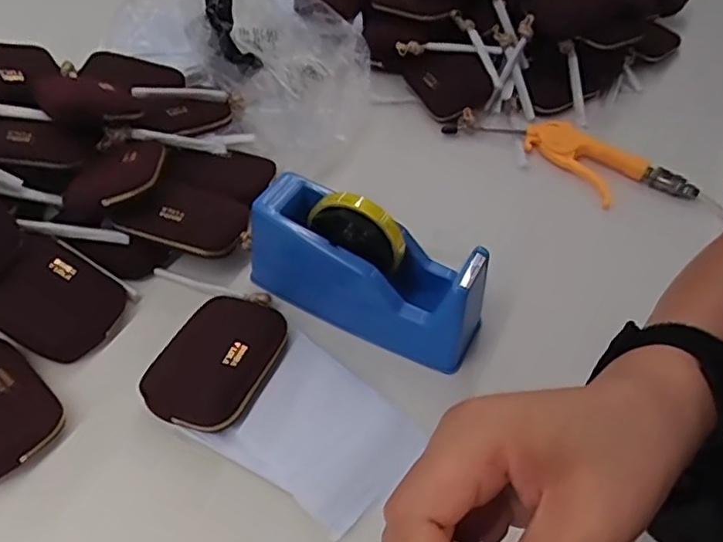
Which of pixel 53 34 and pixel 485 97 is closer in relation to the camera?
pixel 485 97

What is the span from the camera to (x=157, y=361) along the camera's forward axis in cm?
46.6

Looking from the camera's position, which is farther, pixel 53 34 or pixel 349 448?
pixel 53 34

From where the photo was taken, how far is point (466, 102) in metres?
0.73

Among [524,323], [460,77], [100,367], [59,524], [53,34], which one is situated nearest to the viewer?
[59,524]

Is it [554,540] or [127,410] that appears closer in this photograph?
[554,540]

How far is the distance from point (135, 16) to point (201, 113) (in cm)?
22.8

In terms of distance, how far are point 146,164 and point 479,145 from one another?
37.8 cm

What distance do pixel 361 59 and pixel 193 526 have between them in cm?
58.7

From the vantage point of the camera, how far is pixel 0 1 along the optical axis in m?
1.18

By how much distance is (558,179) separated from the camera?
68.3 cm

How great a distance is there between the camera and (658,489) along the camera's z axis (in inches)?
8.05

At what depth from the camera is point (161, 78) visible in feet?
2.39

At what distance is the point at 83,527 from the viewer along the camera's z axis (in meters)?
0.43

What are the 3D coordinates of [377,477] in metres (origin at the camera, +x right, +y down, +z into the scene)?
(0.011, 0.148, 0.433)

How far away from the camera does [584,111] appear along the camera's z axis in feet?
2.49

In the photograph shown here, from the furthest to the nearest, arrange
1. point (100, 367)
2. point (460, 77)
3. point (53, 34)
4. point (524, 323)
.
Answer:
point (53, 34) > point (460, 77) > point (524, 323) > point (100, 367)

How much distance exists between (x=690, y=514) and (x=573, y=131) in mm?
541

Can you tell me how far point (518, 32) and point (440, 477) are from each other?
67.2cm

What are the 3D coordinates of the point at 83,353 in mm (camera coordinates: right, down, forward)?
(-229, 68, 501)

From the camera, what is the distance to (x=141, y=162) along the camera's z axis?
55.8 centimetres

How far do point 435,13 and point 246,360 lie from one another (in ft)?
1.72

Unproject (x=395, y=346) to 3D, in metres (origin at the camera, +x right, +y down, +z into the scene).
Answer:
(0.029, 0.064, 0.517)
